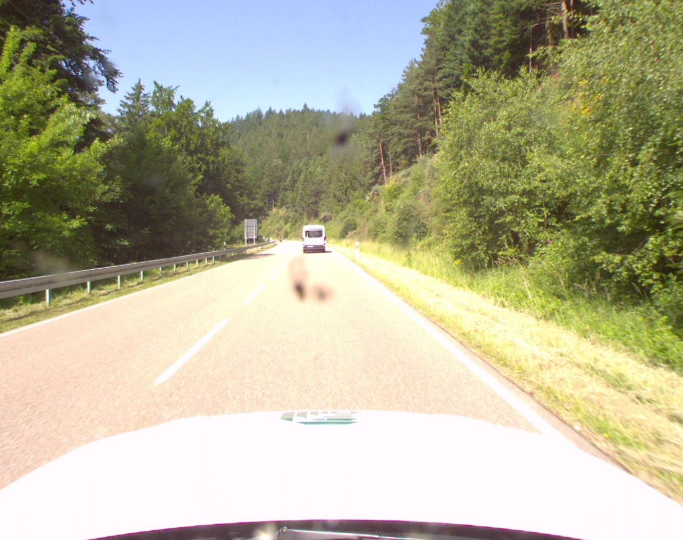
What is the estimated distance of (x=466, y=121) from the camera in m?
14.0

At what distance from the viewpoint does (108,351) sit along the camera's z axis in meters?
6.38

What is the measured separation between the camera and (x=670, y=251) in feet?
20.5

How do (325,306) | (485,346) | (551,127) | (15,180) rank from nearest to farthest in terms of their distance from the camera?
1. (485,346)
2. (325,306)
3. (551,127)
4. (15,180)

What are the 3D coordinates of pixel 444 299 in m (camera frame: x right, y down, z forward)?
(2.25, 0.62, 10.80)

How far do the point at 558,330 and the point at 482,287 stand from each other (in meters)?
4.75

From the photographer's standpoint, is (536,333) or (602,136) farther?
(602,136)

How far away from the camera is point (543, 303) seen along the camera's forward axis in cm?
934

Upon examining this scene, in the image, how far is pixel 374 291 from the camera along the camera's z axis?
1297cm

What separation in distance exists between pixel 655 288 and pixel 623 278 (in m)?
0.59

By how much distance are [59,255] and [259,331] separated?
11.8 meters

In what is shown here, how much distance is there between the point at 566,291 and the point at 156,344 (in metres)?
7.40

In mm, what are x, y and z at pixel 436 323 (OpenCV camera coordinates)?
(1614, 885, 8428)

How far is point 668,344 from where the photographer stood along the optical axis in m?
6.33

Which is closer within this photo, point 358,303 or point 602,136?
point 602,136

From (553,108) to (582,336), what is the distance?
25.4ft

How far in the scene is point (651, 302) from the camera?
780cm

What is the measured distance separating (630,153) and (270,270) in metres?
16.0

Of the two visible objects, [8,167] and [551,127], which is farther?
[8,167]

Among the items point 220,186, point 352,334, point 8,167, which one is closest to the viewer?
point 352,334

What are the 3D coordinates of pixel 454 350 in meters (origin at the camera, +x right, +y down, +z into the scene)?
(1.43, 1.00, 6.30)

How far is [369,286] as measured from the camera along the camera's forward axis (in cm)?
1420

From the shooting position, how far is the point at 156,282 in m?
16.5
